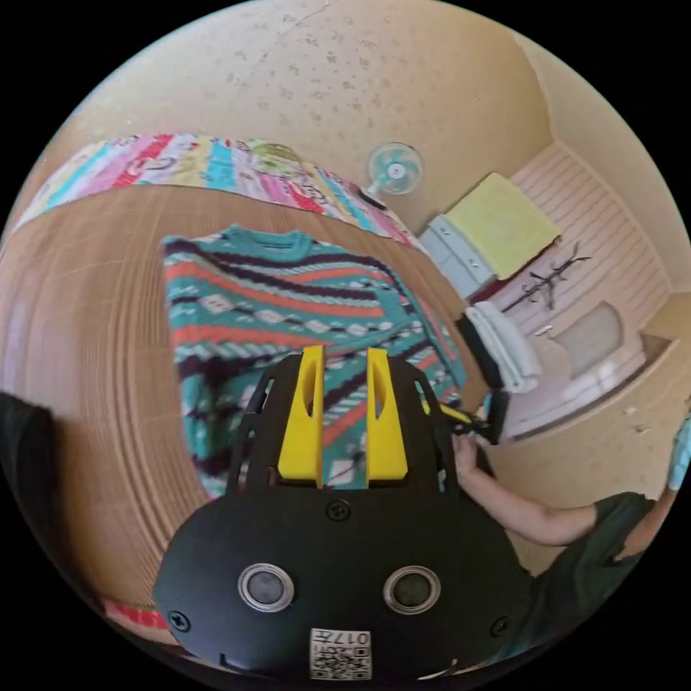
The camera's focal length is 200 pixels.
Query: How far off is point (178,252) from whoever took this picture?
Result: Approximately 22.5 centimetres
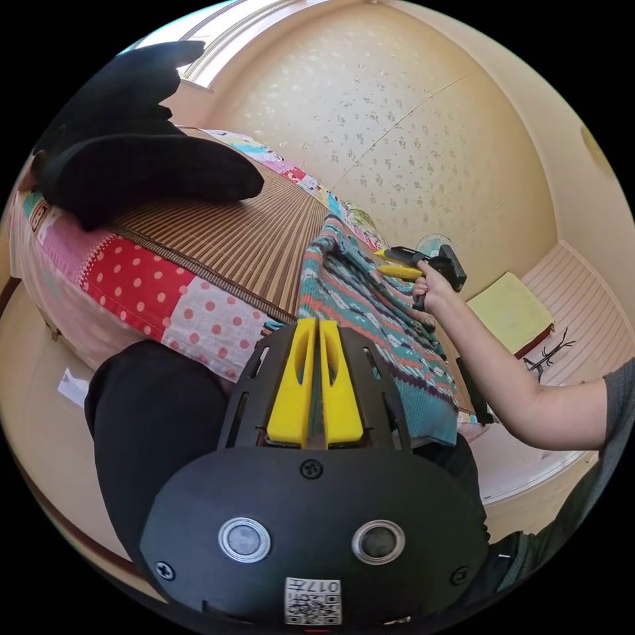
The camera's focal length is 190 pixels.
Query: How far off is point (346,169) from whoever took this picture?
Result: Approximately 141.3 centimetres
